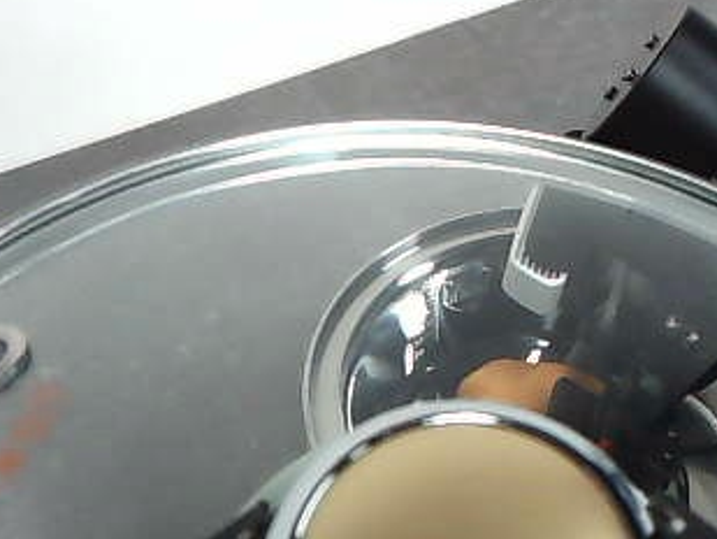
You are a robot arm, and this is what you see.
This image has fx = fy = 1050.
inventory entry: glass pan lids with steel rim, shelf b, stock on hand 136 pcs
Quick one: depth of the point at (553,523)? Use a full sentence.
=> The point at (553,523) appears at a camera distance of 0.111 meters.
distance camera the lid at (170,345)
Use a full sentence.
=> The lid at (170,345) has a depth from the camera of 0.201 meters.
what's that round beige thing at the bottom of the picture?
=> it looks like the knob of a glass lid, beige with a shiny silver rim.
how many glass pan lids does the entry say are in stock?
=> 136 pcs
which one is more distant the point at (77,45) or the point at (24,293)
Use a full sentence.
=> Of the point at (77,45) and the point at (24,293), the camera is farther from the point at (77,45).
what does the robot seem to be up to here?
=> it seems to be handling a clear lid near some cookware, maybe to cover or uncover it.
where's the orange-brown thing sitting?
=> it's in the shiny metal bowl or pan, seen through the glass.
